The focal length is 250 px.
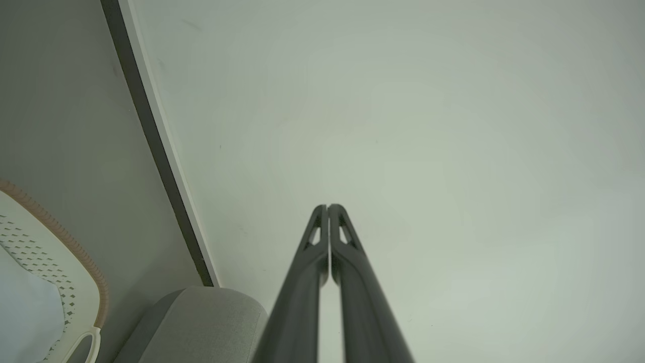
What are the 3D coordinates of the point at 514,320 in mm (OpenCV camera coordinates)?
(814, 542, 1000)

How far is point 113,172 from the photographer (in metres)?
0.55

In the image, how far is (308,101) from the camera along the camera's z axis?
584 millimetres

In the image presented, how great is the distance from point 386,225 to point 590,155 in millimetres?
574

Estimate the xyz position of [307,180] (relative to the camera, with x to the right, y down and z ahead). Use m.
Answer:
(-0.044, -0.034, 0.696)

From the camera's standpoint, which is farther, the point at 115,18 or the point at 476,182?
the point at 476,182

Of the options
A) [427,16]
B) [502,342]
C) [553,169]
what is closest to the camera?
[427,16]

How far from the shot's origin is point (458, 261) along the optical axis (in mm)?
834

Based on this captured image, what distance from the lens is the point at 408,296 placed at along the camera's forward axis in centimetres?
93.8

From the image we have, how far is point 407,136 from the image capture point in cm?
62.0

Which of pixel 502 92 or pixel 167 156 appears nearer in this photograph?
pixel 502 92

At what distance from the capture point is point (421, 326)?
40.84 inches

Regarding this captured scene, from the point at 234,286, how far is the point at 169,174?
0.49 m

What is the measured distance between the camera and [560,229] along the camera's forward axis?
74.6 centimetres

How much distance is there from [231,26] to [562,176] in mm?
928

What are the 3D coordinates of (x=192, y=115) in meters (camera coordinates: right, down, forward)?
(-0.330, -0.195, 0.613)

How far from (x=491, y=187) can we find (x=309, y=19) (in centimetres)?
64.0

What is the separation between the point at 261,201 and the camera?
739 millimetres

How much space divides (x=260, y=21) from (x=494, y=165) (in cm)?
67.5

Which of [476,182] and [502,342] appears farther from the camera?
[502,342]

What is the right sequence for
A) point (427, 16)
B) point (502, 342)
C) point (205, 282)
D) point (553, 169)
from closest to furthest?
point (427, 16) → point (553, 169) → point (205, 282) → point (502, 342)

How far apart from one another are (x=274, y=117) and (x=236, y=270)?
589mm

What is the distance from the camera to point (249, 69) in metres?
0.55
